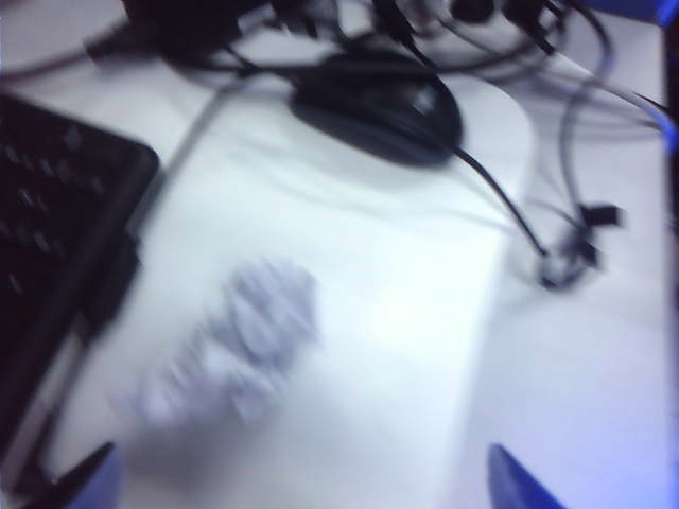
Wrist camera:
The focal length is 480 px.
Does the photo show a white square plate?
no
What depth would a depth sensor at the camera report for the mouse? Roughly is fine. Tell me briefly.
The camera sees the mouse at a depth of 10 in.
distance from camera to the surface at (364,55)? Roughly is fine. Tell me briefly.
The camera sees the surface at (364,55) at a depth of 12 in.
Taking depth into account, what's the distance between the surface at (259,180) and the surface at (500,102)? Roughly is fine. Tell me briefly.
Straight-line distance, the surface at (259,180) to the surface at (500,102): 7 in.
